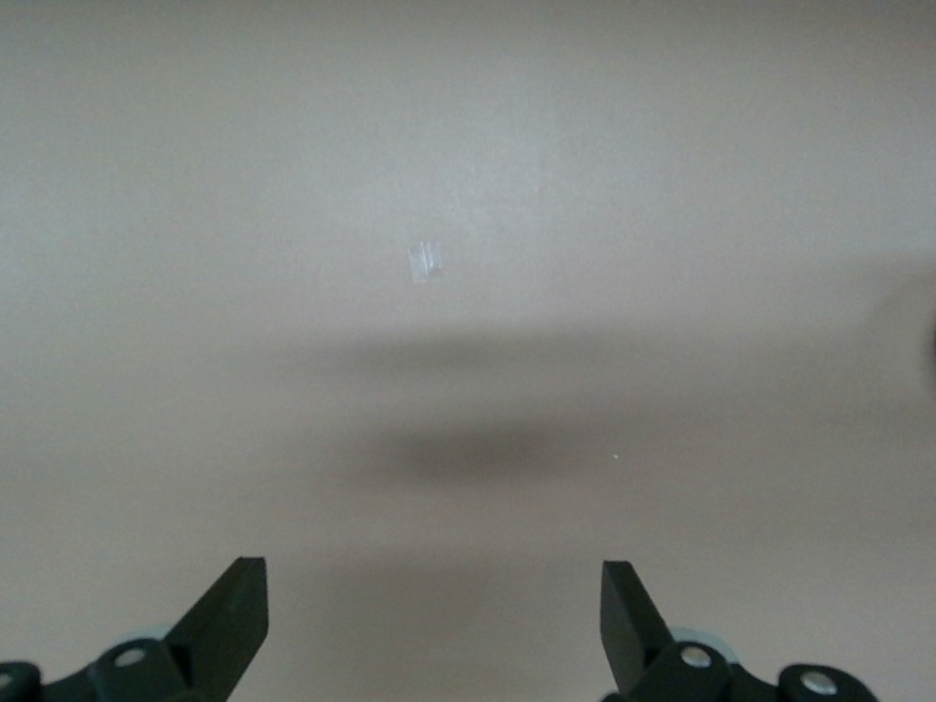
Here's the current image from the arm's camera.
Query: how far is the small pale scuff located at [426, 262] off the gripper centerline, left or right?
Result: 2.6 centimetres left
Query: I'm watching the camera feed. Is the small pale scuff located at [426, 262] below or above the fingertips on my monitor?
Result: above
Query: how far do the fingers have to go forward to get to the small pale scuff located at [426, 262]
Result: about 28.2 centimetres
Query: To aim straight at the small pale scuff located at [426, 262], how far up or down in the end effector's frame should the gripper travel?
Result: 11.1 centimetres up
